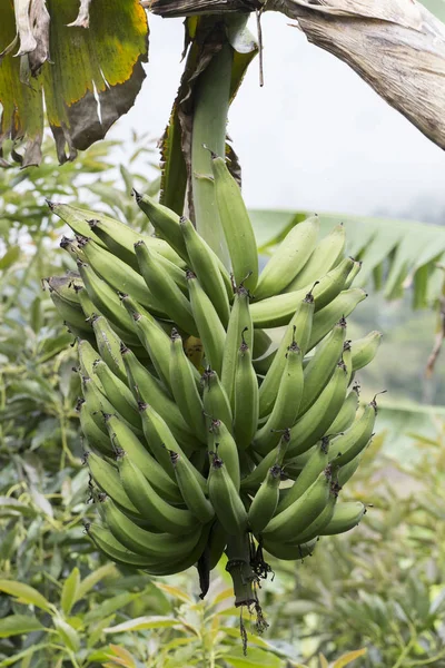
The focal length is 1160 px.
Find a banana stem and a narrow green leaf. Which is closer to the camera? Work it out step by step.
Banana stem: at (216, 141), depth ≈ 175.1 cm
Narrow green leaf: at (144, 624), depth ≈ 197.9 cm
Depths: 175.1 < 197.9
Closer: banana stem
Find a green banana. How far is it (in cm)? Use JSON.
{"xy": [235, 225], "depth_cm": 163.6}
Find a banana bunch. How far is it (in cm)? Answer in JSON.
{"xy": [214, 389], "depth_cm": 149.2}
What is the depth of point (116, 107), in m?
1.964
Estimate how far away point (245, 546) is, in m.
1.554
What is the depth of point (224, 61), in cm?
175.5
